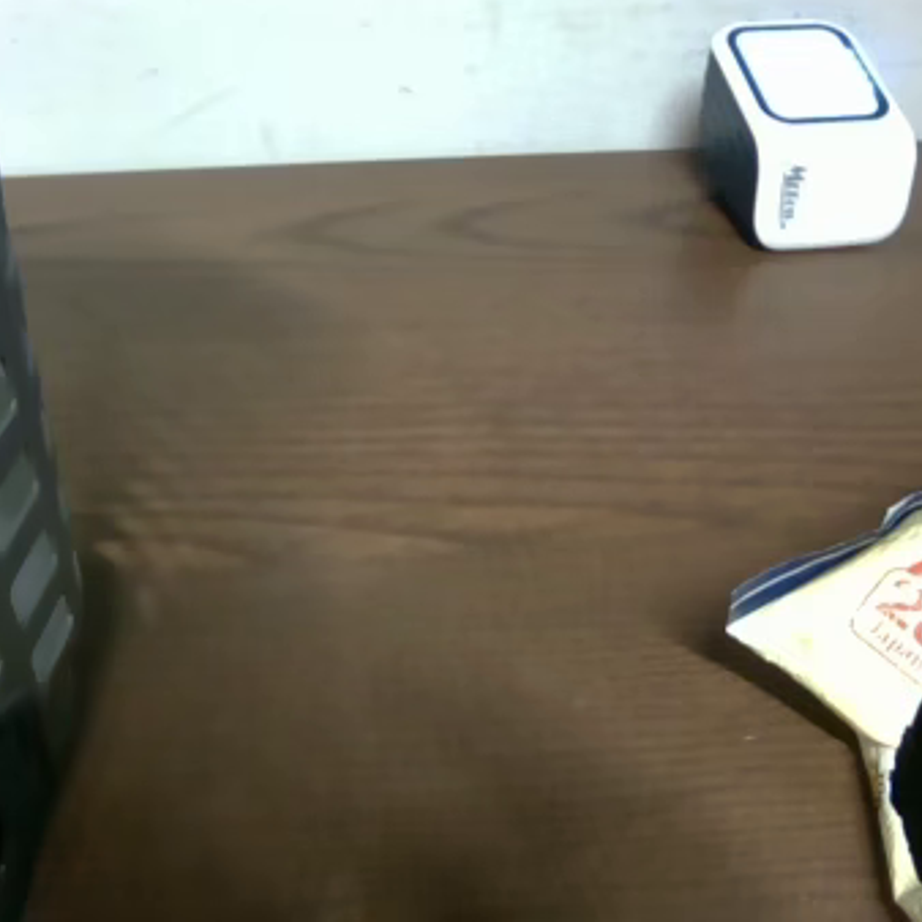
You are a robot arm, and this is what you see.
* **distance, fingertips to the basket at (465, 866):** 149 mm
